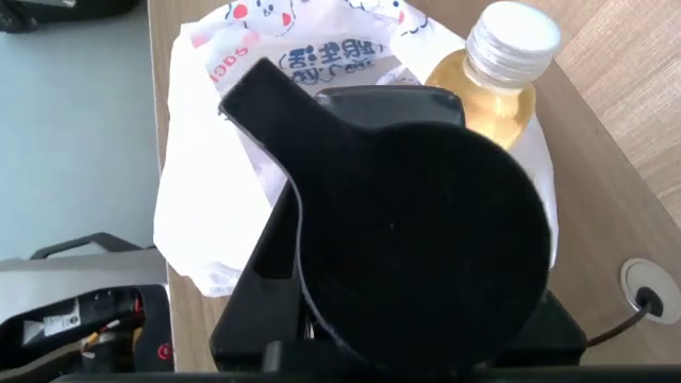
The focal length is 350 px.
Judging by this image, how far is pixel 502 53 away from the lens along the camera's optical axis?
15.6 cm

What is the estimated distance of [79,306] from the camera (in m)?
0.68

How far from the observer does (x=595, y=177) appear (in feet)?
1.22

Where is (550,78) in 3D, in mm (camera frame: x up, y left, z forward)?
(140, -265, 437)

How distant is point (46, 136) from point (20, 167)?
0.398 feet

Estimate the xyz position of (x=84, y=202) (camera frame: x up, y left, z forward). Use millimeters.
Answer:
(-40, 757, 1013)

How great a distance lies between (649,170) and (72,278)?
3.122ft

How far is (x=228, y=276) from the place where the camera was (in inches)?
9.47

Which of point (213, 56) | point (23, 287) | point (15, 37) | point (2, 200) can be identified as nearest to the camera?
point (213, 56)

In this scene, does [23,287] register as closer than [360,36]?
No

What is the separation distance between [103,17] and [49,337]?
3.923 feet

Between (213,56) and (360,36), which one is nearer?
(213,56)

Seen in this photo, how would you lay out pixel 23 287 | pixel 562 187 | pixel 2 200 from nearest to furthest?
pixel 562 187
pixel 23 287
pixel 2 200

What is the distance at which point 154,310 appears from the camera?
69.9cm

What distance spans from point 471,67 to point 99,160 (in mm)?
1229

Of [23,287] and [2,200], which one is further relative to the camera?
[2,200]

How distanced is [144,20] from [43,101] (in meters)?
0.49

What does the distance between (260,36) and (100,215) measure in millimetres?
987

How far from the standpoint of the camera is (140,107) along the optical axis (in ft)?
3.92

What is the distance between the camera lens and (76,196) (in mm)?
1015

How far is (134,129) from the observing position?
1.16m

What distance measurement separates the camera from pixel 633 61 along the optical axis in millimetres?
368

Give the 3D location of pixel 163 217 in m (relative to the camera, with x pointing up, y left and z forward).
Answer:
(-0.019, 0.118, 0.229)
